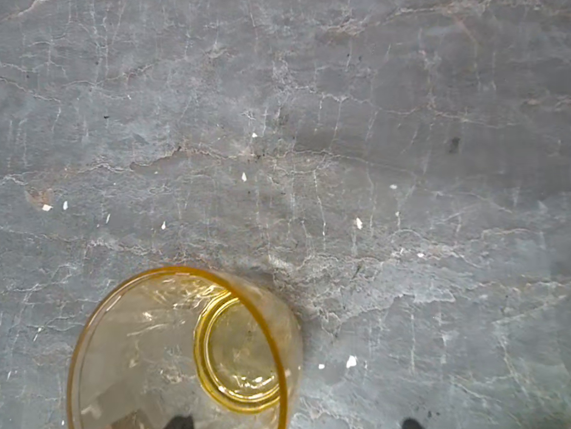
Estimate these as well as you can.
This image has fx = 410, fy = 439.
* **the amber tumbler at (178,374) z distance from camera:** 0.24 metres.
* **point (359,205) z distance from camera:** 0.23 metres.
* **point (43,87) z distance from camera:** 0.29 metres.
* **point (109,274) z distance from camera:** 0.26 metres.
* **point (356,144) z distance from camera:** 0.23 metres.
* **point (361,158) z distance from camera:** 0.23 metres.
